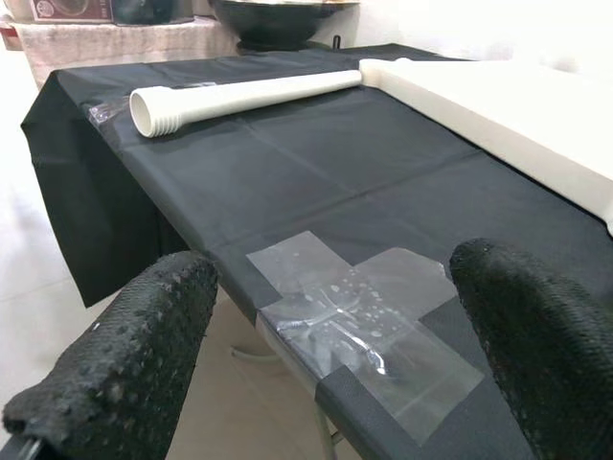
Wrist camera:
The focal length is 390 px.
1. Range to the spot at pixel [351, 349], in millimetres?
It's 212 millimetres away.
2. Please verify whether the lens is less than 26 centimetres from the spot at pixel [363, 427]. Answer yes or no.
yes
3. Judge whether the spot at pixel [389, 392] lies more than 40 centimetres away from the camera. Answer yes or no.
no
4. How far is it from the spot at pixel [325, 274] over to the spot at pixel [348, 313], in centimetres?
Best guess: 3.6 centimetres.
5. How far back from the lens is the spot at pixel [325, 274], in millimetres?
It's roughly 259 millimetres from the lens.
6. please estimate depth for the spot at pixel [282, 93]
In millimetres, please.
Roughly 497 millimetres.
